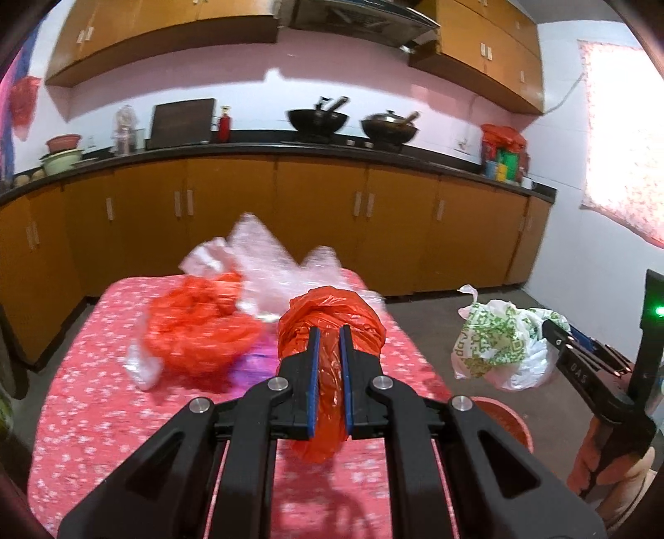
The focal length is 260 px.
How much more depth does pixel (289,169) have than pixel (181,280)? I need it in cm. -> About 50.1 centimetres.
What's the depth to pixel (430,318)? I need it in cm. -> About 127.7 centimetres.
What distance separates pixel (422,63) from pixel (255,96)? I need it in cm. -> About 108.2 centimetres.
